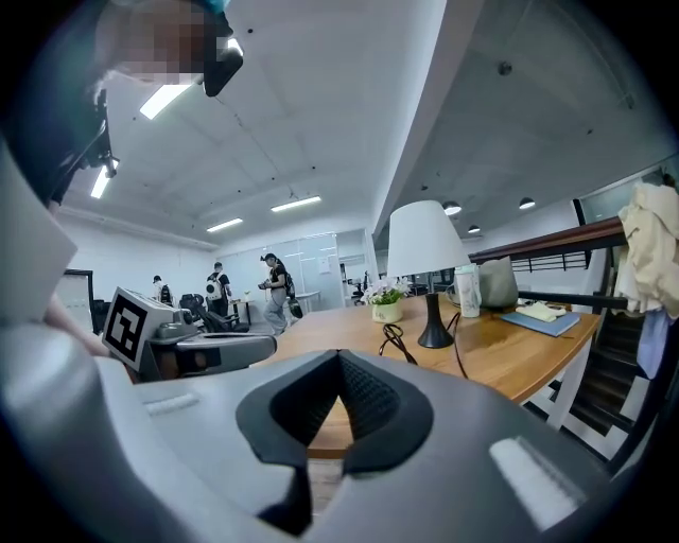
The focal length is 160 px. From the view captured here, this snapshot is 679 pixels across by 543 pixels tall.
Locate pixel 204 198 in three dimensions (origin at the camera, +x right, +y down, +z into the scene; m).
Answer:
(-3.620, -1.928, 3.349)

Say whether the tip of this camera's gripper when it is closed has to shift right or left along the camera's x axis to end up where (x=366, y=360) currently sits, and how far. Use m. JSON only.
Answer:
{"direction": "right", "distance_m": 0.024}

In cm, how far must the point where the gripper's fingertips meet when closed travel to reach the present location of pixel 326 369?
1.6

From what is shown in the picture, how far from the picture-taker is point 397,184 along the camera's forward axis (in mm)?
1984

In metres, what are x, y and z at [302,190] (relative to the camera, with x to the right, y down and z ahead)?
(-0.979, -2.169, 4.022)

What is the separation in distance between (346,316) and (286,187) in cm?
403.9

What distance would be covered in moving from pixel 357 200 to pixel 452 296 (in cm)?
427.6

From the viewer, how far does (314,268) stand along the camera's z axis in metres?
4.280

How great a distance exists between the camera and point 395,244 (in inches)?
14.58

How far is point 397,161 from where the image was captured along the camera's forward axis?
157.8 cm

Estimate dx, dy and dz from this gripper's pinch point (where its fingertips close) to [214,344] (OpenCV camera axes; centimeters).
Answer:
(-11.1, 1.7, 1.6)

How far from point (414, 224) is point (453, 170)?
416.0cm

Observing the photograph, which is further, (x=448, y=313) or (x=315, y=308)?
(x=315, y=308)

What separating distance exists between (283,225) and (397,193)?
3422 mm

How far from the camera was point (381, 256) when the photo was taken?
5.771 metres

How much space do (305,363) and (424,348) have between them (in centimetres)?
37.9

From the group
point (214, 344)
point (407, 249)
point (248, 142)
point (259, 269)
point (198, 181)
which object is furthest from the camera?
point (259, 269)

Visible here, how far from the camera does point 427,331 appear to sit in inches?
14.99

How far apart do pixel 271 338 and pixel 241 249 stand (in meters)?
5.317

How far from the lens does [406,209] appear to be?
0.341 m

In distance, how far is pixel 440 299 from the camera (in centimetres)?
82.2

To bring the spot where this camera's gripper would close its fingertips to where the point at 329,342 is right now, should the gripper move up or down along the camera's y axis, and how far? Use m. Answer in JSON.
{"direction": "down", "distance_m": 0.191}

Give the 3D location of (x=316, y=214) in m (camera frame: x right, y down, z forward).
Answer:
(-0.654, -1.626, 4.507)

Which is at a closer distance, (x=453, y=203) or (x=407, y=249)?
(x=407, y=249)

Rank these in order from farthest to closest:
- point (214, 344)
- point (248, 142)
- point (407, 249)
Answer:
point (248, 142) → point (407, 249) → point (214, 344)

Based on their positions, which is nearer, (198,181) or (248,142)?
(248,142)

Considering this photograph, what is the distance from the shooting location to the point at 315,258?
4.331m
